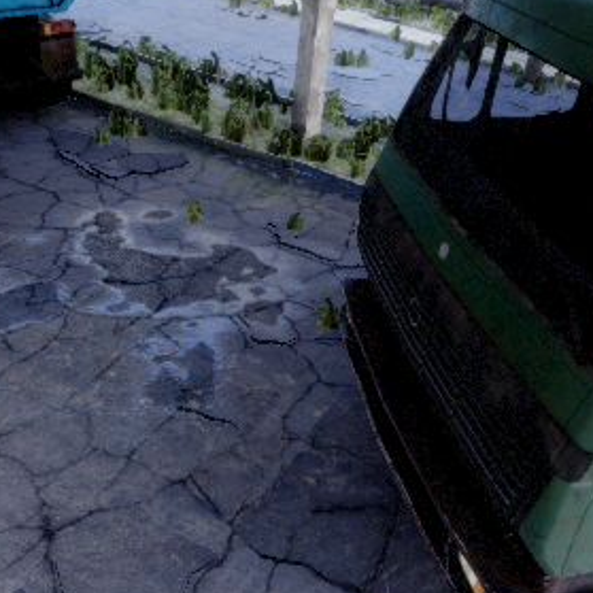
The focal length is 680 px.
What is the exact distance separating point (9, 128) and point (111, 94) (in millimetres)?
2505

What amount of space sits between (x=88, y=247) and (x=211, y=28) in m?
12.6

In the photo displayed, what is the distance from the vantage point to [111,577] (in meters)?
4.37

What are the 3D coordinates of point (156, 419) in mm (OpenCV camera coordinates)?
(-1099, 1013, 5708)

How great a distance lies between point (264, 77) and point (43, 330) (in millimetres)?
10190

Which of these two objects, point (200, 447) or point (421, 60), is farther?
point (421, 60)

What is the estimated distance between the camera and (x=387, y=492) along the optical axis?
16.8 ft

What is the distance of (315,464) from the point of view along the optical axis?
17.7 ft

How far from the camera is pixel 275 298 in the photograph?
749 cm

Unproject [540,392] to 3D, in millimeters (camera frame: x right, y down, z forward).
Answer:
(1036, 404, 2737)

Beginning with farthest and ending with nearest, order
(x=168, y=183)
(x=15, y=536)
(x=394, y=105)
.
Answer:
(x=394, y=105), (x=168, y=183), (x=15, y=536)

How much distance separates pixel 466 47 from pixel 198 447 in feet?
12.0

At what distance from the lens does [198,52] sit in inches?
645

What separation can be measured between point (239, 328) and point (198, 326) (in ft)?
1.28

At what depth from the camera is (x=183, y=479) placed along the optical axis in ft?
17.0

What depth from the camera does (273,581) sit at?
176 inches

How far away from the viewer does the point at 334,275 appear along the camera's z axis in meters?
8.06

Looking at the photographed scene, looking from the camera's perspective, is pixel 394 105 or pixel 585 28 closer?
pixel 585 28

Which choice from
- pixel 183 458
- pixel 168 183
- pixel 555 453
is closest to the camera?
pixel 555 453

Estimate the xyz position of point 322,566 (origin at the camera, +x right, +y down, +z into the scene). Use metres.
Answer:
(0.19, 1.81, 4.52)

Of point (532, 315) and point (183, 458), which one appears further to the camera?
point (183, 458)

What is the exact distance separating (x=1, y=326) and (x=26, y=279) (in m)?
0.84

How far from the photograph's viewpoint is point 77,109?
1191 centimetres
